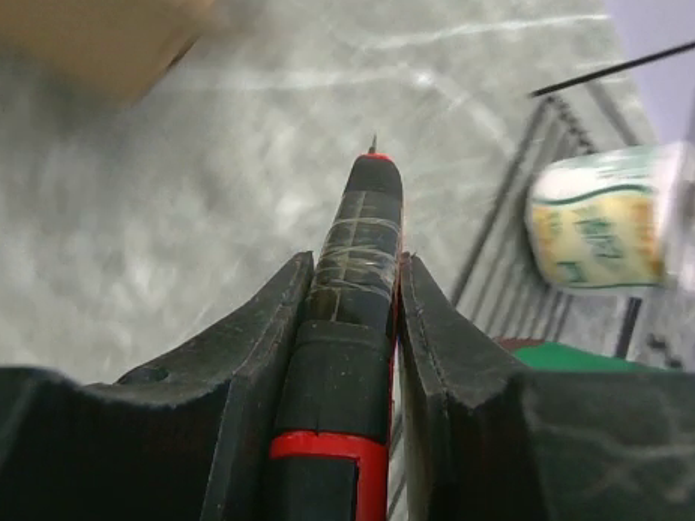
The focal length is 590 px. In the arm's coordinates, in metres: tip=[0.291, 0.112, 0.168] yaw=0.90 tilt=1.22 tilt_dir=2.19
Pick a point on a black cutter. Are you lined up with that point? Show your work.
Black cutter: pixel (356, 236)
Going straight down, the gripper lands at: (355, 268)
Offset right in the picture ~ -0.005 m
Offset up in the picture ~ 0.006 m
Picture right, in the arm's axes = (cos(yaw), sin(yaw)) = (cos(0.90), sin(0.90)) = (0.622, 0.783)
Picture up, in the arm's axes = (-sin(yaw), cos(yaw)) = (-0.783, 0.622)
Move = offset right * picture right + offset up * picture up = -0.005 * (0.622, 0.783) + 0.006 * (-0.783, 0.622) = (-0.008, 0.000) m
Goal = tip + move = (0.291, 0.112) + (-0.008, 0.000) = (0.283, 0.112) m
Length of the move = sqrt((-0.008)**2 + 0.000**2) = 0.008 m
Lined up (within 0.02 m)? 0.008 < 0.02, so yes
